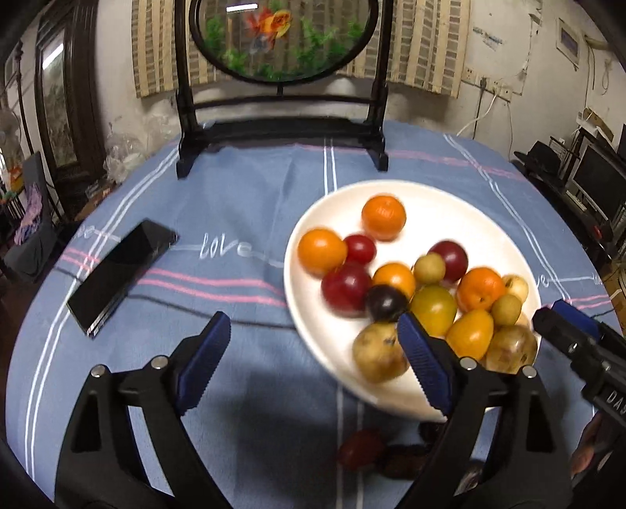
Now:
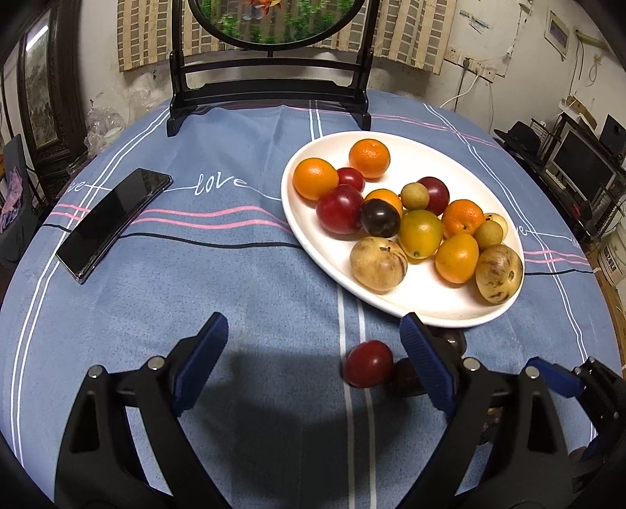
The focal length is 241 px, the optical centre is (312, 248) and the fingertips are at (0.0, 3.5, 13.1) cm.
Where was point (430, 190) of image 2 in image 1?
[447, 257]
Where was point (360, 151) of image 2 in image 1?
[373, 210]
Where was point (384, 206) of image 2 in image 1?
[392, 293]
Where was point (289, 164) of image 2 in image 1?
[295, 230]
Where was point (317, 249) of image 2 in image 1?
[318, 338]
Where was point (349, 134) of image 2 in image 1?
[363, 186]
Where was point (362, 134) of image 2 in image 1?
[376, 186]
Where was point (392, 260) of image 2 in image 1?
[395, 356]
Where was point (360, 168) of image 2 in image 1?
[373, 228]
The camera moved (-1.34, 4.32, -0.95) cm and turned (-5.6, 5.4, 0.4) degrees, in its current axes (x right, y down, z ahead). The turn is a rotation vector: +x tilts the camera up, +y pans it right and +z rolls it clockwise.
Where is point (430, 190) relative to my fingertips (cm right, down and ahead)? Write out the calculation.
Same point in image 1: (447, 257)
Lens distortion: too large to triangulate
Estimated depth ≈ 20.0 cm
Right of the camera ≈ 10.9 cm
Down from the camera ≈ -5.3 cm
From the fingertips = (right, down, depth) - fingertips = (10.9, -5.3, 20.0) - (0.0, 3.5, 13.1) = (10.9, -8.8, 6.9) cm
If I closed now, would that point be between the fingertips? no
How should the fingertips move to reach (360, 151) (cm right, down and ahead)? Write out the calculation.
Same point in image 1: (373, 210)
Lens distortion: too large to triangulate
Estimated depth ≈ 23.3 cm
Right of the camera ≈ 4.9 cm
Down from the camera ≈ -10.1 cm
From the fingertips = (right, down, depth) - fingertips = (4.9, -10.1, 23.3) - (0.0, 3.5, 13.1) = (4.9, -13.6, 10.2) cm
If I closed now, would that point be between the fingertips? no
